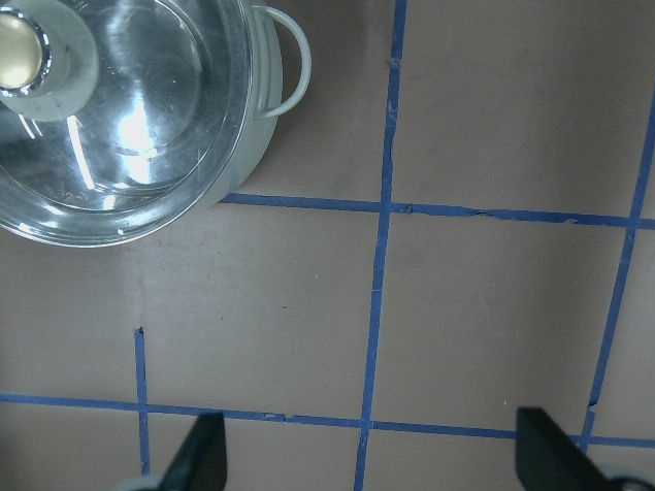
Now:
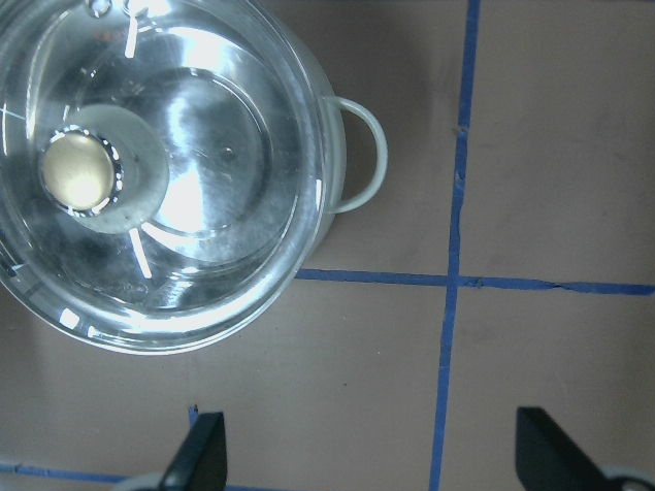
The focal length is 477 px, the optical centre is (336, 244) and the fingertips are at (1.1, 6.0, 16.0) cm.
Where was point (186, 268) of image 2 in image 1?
[128, 185]
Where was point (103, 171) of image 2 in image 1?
[32, 53]
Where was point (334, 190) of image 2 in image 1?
[262, 95]
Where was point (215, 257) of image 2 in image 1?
[156, 175]
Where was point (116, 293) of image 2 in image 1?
[55, 197]
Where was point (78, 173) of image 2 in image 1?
[8, 53]
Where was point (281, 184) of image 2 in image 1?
[218, 99]
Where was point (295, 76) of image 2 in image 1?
out of view
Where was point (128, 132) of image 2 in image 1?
[60, 21]
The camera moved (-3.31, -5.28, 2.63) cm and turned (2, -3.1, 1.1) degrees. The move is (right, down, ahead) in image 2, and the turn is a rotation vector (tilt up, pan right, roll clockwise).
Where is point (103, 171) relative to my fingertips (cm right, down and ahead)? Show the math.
Same point in image 1: (32, 53)
Lens distortion: small
Corrected for the turn = (32, 53) rotated by (-2, 3.1, -1.1) degrees = (67, 83)
Disparity in y = 83 - 171 = -88 px
Pixels from centre = 83 - 244 = -161 px
Depth = (focal length * move down - pixels from centre * move ahead) / disparity = (477 * (-5.28) - (-161) * 2.63) / (-88) = (-2518.56 - (-423.43)) / (-88) = -2095.13 / (-88) = 23.8 cm
Right of the camera = (x - centre x) * depth / focal length = (103 - 336) * 23.8 / 477 = -11.6 cm
Down from the camera = (y - centre y) * depth / focal length = (171 - 244) * 23.8 / 477 = -3.6 cm
Offset = (right, down, depth) - fingertips = (-11.6, -3.6, 23.8) - (1.1, 6.0, 16.0) = (-12.7, -9.6, 7.8) cm
Between the fingers? no
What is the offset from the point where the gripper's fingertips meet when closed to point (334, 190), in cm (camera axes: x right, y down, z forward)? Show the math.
Same point in image 1: (262, 95)
Lens distortion: small
Corrected for the turn = (262, 95) rotated by (-2, 3.1, -1.1) degrees = (286, 115)
Disparity in y = 115 - 190 = -75 px
Pixels from centre = 115 - 244 = -129 px
Depth = (focal length * move down - pixels from centre * move ahead) / disparity = (477 * (-5.28) - (-129) * 2.63) / (-75) = (-2518.56 - (-339.27)) / (-75) = -2179.29 / (-75) = 29.1 cm
Right of the camera = (x - centre x) * depth / focal length = (334 - 336) * 29.1 / 477 = -0.1 cm
Down from the camera = (y - centre y) * depth / focal length = (190 - 244) * 29.1 / 477 = -3.3 cm
Offset = (right, down, depth) - fingertips = (-0.1, -3.3, 29.1) - (1.1, 6.0, 16.0) = (-1.2, -9.3, 13.1) cm
Between the fingers? no
